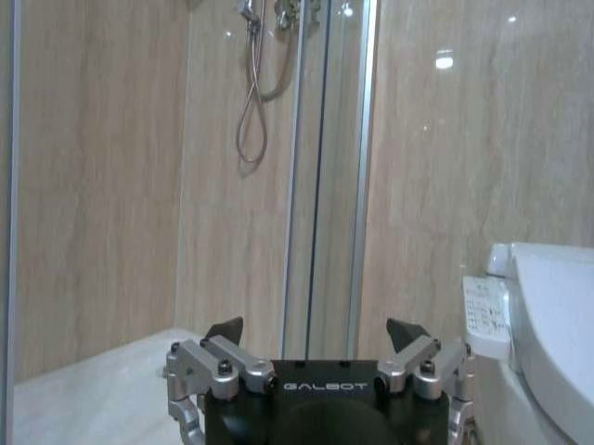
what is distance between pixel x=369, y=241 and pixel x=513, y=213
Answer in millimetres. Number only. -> 357
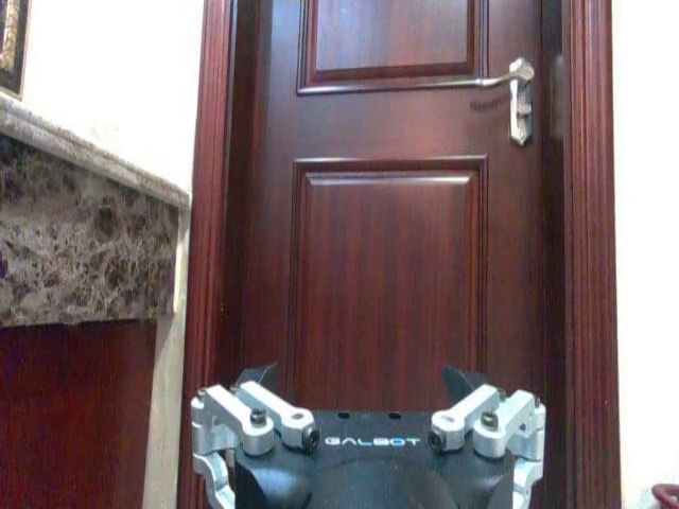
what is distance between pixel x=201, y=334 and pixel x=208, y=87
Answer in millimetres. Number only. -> 409
